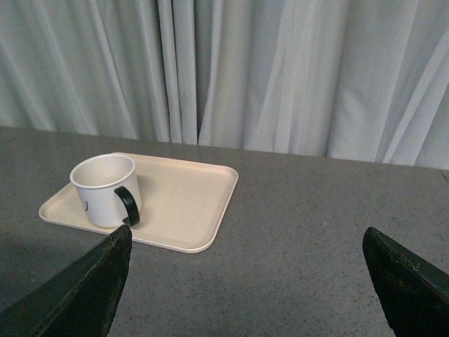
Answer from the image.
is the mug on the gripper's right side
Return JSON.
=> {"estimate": false}
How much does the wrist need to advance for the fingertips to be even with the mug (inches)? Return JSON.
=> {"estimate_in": 10.0}
